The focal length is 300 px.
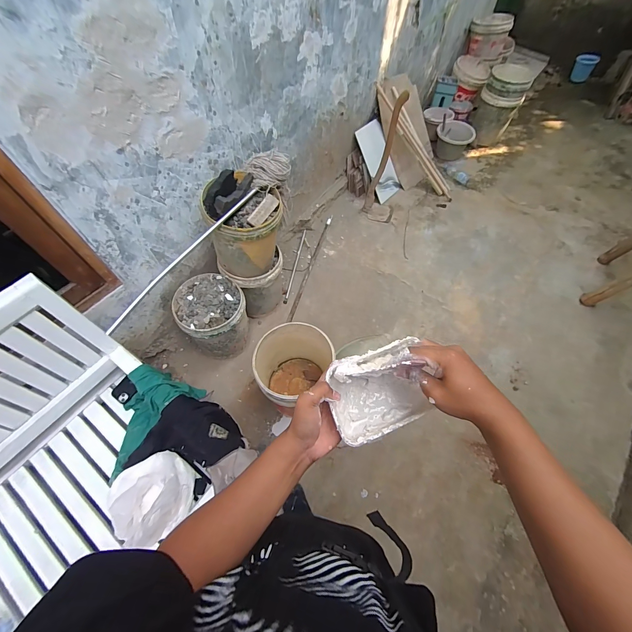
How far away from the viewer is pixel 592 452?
144.6cm

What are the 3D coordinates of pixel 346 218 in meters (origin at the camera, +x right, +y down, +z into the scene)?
(0.236, -0.749, 2.319)

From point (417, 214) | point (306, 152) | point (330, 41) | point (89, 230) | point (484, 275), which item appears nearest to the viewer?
point (89, 230)

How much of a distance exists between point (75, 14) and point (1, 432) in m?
1.230

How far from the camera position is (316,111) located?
169.6 centimetres

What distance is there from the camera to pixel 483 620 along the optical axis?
115.3 centimetres

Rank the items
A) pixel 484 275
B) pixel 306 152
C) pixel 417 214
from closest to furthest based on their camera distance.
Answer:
pixel 306 152 → pixel 484 275 → pixel 417 214

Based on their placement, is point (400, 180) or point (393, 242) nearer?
point (393, 242)

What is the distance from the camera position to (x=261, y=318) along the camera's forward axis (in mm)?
1802

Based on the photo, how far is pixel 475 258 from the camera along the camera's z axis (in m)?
2.094

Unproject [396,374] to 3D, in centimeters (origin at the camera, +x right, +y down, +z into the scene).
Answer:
(10.9, 7.8, 40.6)

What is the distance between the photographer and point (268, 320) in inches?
71.37

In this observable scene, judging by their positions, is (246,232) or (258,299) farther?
(258,299)

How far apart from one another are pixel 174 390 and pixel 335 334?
92.9 centimetres

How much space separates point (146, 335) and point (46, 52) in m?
1.096

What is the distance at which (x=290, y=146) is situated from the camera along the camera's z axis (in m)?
1.663

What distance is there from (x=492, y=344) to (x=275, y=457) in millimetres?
1698

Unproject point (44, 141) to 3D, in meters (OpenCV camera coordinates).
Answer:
(-0.753, -0.485, 0.837)

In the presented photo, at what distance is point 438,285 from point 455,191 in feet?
3.449

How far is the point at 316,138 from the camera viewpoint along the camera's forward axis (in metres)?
1.839

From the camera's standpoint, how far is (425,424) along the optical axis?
4.825 feet

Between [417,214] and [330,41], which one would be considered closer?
[330,41]

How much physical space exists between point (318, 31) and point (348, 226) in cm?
110.2
